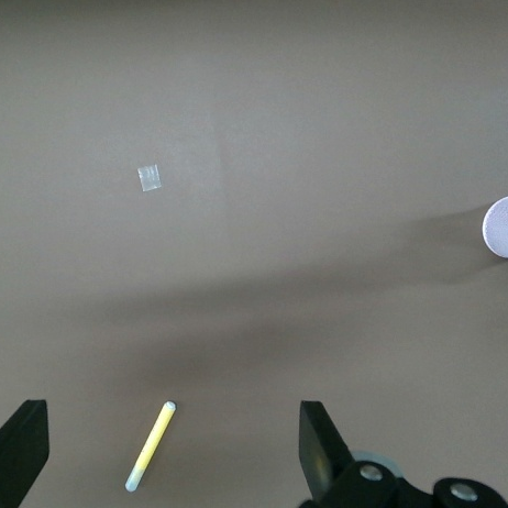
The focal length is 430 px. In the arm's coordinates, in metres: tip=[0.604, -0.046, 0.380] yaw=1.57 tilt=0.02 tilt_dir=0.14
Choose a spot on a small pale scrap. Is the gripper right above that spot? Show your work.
Small pale scrap: pixel (150, 178)
Spot straight below the gripper: (192, 263)
Gap right in the image: about -0.052 m
Gap up in the image: about 0.110 m
Image right, in the arm's axes = (cos(yaw), sin(yaw)) = (cos(1.57), sin(1.57)) = (0.001, 1.000)
Image up, in the arm's axes = (-sin(yaw), cos(yaw)) = (-1.000, 0.001)
Move = gap right * image right + gap up * image up = -0.052 * (0.001, 1.000) + 0.110 * (-1.000, 0.001) = (-0.110, -0.052) m
New position = tip + move = (0.604, -0.046) + (-0.110, -0.052) = (0.494, -0.098) m
Length of the move = sqrt((-0.110)^2 + (-0.052)^2) = 0.122 m
Lined up (within 0.02 m)? 0.122 >= 0.02, so no
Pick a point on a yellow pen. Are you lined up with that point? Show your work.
Yellow pen: pixel (169, 408)
Spot straight below the gripper: (192, 263)
Gap right in the image: about -0.034 m
Gap up in the image: about -0.189 m
Image right, in the arm's axes = (cos(yaw), sin(yaw)) = (cos(1.57), sin(1.57)) = (0.001, 1.000)
Image up, in the arm's axes = (-sin(yaw), cos(yaw)) = (-1.000, 0.001)
Move = gap right * image right + gap up * image up = -0.034 * (0.001, 1.000) + (-0.189) * (-1.000, 0.001) = (0.189, -0.034) m
New position = tip + move = (0.604, -0.046) + (0.189, -0.034) = (0.793, -0.080) m
Length of the move = sqrt(0.189^2 + (-0.034)^2) = 0.192 m
Lined up (within 0.02 m)? 0.192 >= 0.02, so no
